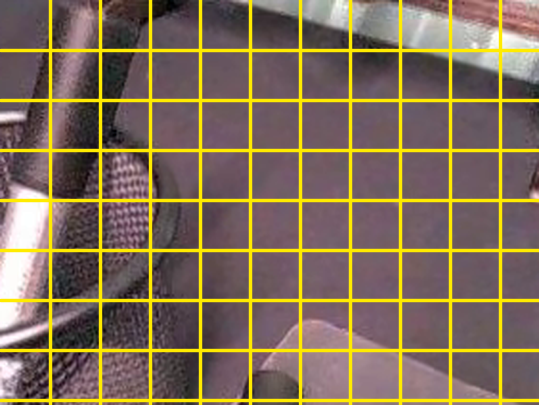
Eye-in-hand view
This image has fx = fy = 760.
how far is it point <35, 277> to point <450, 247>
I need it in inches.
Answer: 7
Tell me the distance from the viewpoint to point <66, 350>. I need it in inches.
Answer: 6
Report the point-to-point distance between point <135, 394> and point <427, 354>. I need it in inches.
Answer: 5
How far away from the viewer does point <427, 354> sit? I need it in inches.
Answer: 10
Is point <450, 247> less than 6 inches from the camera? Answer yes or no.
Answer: No.
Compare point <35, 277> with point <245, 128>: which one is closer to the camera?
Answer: point <35, 277>
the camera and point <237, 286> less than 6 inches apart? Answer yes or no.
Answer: No.
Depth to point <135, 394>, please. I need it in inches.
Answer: 7
